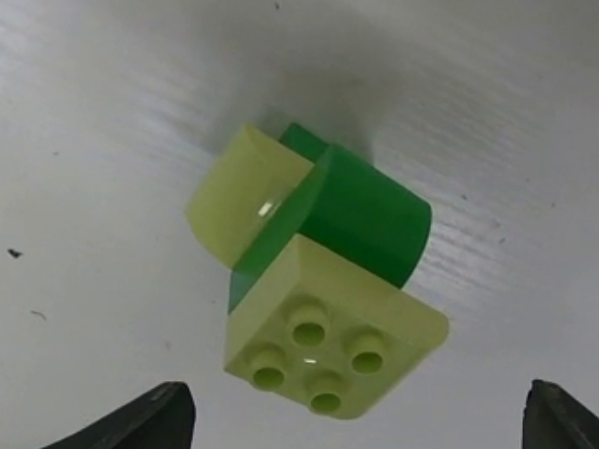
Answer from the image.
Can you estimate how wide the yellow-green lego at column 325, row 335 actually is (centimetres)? 4.1
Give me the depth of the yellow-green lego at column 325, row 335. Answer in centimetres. 14.7
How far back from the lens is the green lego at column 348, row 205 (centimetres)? 15.8
